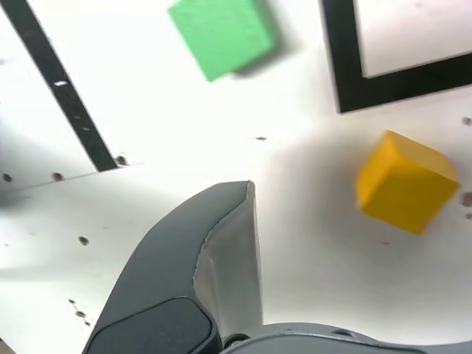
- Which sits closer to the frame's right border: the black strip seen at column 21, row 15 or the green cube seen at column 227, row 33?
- the green cube
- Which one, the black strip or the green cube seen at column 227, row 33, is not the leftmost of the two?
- the green cube
